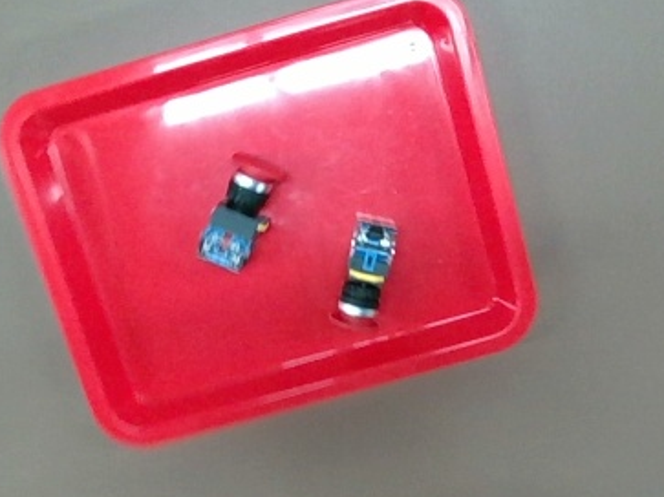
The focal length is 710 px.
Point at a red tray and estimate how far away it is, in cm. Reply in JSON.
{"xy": [357, 95], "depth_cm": 50.3}
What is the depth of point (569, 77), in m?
0.505
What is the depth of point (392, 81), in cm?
50.1
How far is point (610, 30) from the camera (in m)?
0.500
